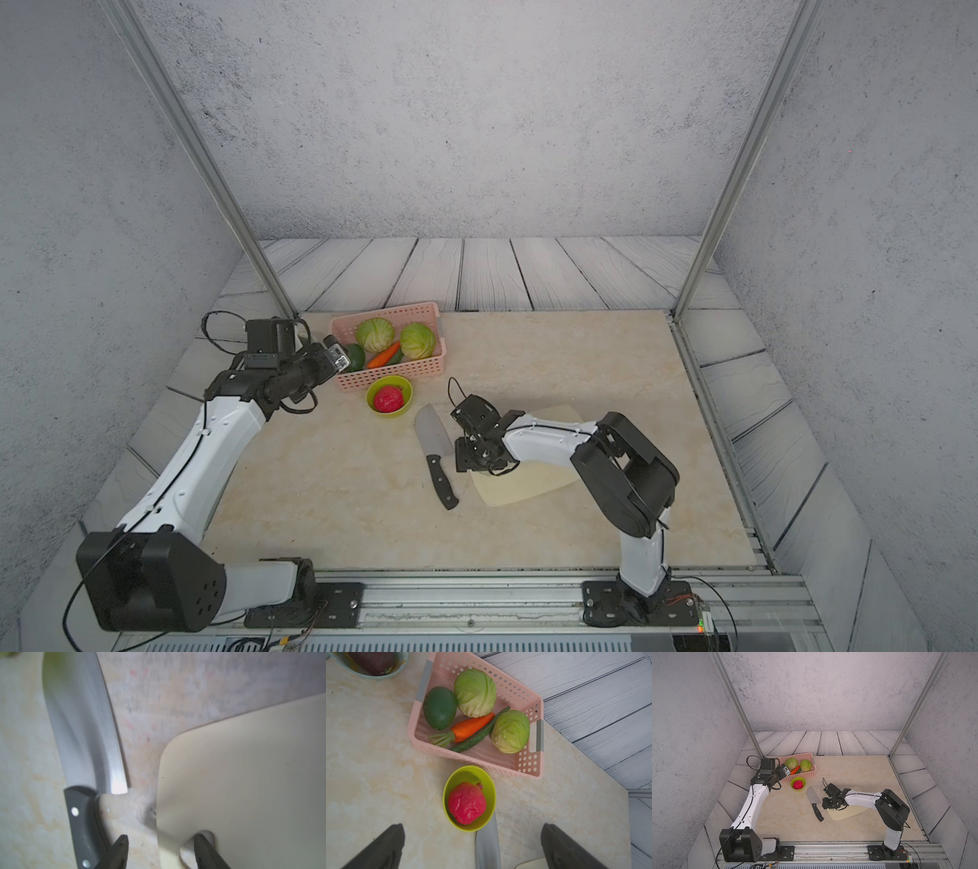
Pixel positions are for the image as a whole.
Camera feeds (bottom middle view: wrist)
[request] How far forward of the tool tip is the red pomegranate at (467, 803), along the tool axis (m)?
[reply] 0.117 meters
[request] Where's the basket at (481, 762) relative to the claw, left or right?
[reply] Right
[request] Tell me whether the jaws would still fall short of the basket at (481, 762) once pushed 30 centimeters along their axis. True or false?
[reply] False
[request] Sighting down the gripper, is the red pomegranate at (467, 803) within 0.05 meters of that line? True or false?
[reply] False
